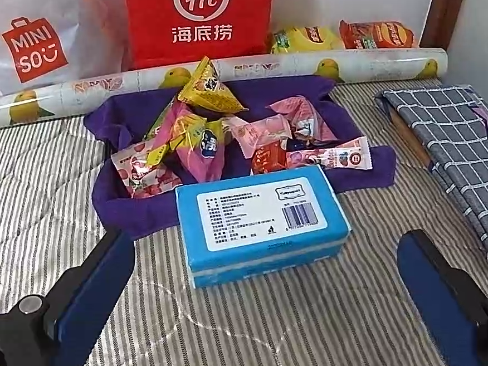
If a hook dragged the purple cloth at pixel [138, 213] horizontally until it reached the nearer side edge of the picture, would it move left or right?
left
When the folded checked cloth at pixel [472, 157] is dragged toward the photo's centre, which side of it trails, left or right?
right
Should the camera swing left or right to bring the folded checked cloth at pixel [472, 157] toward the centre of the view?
right
